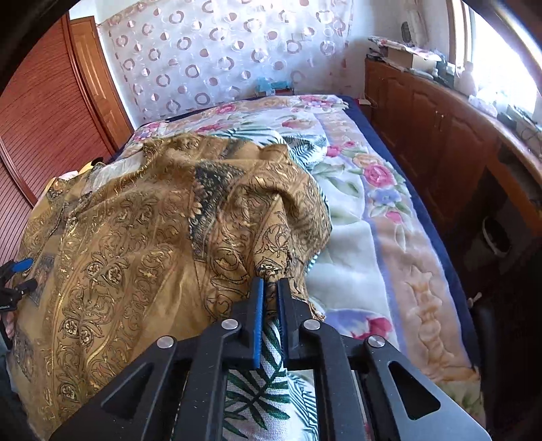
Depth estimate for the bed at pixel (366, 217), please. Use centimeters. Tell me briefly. The bed at pixel (366, 217) sits 46.1 centimeters from the camera.
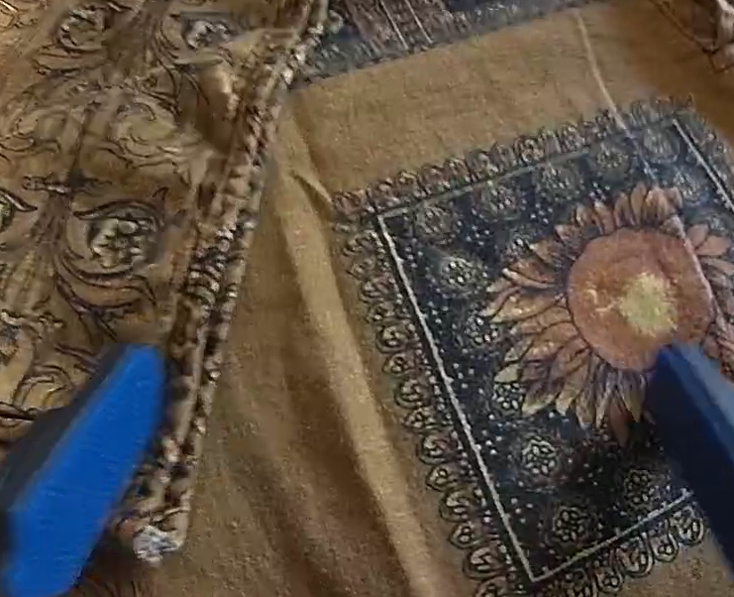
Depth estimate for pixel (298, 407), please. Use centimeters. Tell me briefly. Pixel (298, 407) sits 11.6 centimeters from the camera.
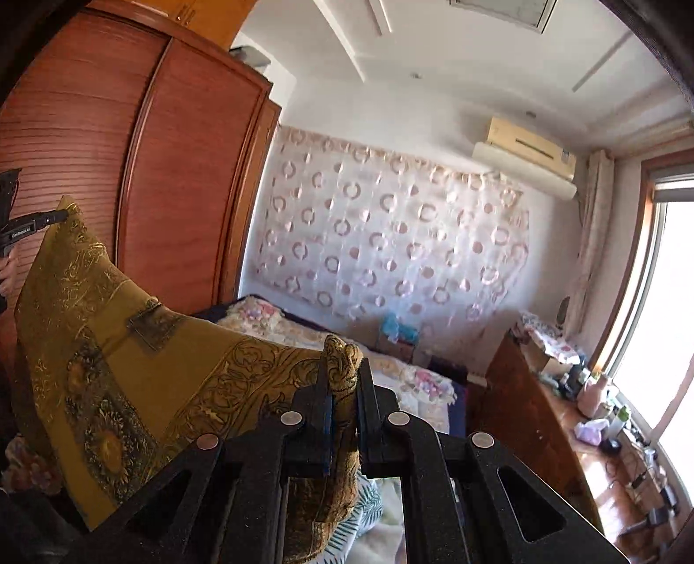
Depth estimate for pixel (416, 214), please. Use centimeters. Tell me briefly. Pixel (416, 214) sits 211.1 centimeters from the camera.
